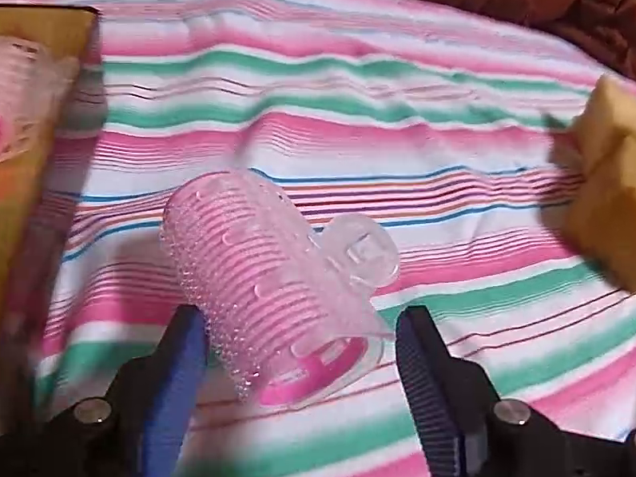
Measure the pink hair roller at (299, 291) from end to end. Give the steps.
Real size ≈ 6.8 cm
Edges: (237, 167), (347, 384)
Apparent size = √((347 − 237)² + (384 − 167)²) = 243 px
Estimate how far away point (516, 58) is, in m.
0.420
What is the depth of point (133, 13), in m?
0.306
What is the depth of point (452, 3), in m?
0.492
